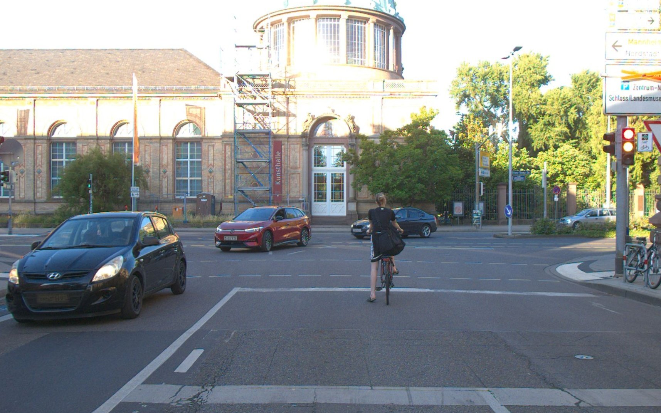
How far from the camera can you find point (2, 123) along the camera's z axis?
49.5 m

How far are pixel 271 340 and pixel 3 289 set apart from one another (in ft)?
24.6

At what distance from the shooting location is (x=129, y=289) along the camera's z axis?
879cm

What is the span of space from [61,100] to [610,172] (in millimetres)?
43630

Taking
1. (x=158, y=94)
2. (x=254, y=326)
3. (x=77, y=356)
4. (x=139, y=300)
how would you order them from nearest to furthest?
(x=77, y=356) < (x=254, y=326) < (x=139, y=300) < (x=158, y=94)

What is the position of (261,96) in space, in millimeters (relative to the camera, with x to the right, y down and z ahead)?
(-5279, -7970, 47590)

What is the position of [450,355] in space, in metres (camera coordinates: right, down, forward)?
(1.28, 1.51, 6.61)

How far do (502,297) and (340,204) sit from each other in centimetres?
3722

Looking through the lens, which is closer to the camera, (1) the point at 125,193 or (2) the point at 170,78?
(1) the point at 125,193

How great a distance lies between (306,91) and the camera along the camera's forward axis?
47.7m

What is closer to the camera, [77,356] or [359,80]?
[77,356]

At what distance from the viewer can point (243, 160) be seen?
4565 centimetres

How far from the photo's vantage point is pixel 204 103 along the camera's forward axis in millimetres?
48699

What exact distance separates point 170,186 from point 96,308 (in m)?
41.2

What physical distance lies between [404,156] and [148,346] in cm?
3621

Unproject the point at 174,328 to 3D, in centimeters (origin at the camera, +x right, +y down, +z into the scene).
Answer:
(-204, 151, 818)

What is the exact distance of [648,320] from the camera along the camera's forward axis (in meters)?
8.86

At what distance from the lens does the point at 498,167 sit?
5060cm

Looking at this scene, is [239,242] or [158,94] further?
[158,94]

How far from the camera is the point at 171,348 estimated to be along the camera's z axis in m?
6.85

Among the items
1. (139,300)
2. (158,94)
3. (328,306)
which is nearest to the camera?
(139,300)

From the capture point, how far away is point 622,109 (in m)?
13.9

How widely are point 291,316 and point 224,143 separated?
39990mm
